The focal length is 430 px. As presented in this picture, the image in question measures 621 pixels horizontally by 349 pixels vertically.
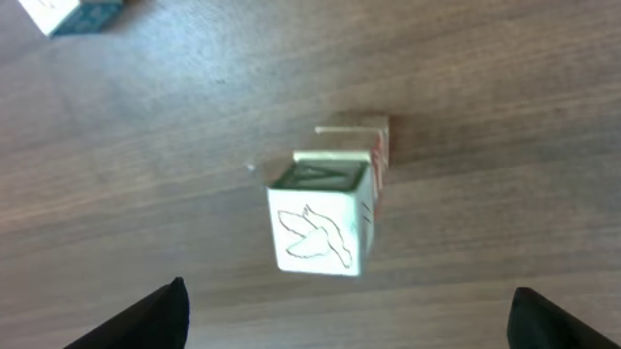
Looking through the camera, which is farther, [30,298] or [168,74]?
[30,298]

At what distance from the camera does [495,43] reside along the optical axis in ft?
0.609

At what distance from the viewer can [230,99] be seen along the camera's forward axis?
9.25 inches

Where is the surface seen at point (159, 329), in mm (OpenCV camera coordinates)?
(-28, 30, 86)

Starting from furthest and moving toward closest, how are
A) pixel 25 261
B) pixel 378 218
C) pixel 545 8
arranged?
1. pixel 25 261
2. pixel 378 218
3. pixel 545 8

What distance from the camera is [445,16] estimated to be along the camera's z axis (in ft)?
0.616

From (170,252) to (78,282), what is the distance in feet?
0.284

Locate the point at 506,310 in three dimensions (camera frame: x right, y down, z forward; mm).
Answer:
(110, 76, 233)

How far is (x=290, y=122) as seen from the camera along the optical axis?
0.230 meters

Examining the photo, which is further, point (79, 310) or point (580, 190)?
point (79, 310)

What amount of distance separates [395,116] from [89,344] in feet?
0.560

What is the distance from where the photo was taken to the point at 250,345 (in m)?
0.297

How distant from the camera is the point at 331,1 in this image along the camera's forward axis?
0.201m

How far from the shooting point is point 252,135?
9.42 inches

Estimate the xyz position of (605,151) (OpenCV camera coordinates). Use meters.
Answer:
(0.140, -0.011, 0.188)

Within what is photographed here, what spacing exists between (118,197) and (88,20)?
110 millimetres

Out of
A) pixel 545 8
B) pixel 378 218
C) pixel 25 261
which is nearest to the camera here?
pixel 545 8

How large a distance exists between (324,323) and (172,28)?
0.195 meters

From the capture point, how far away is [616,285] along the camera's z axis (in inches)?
8.22

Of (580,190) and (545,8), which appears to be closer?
(545,8)

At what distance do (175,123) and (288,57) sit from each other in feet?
0.264

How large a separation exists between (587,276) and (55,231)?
1.094 ft

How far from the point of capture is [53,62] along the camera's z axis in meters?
0.261
